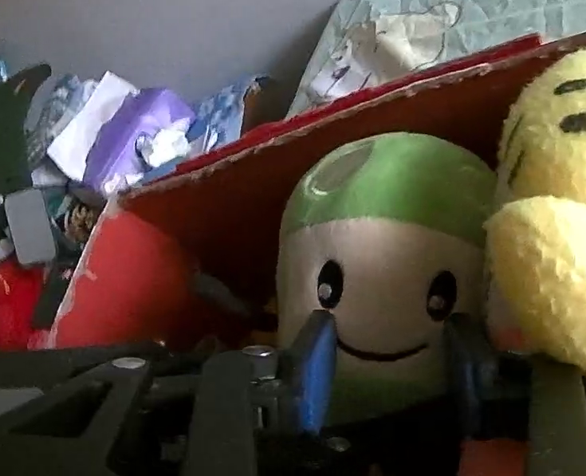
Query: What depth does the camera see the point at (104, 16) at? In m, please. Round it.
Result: 0.75 meters.
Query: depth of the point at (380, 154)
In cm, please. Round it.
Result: 17 centimeters.
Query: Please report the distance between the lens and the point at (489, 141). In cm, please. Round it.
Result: 20 centimeters.
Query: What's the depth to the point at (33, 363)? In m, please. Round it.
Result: 0.19 meters.
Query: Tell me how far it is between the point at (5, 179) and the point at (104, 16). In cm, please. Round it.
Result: 27 centimeters.
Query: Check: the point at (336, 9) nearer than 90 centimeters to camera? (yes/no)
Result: Yes.
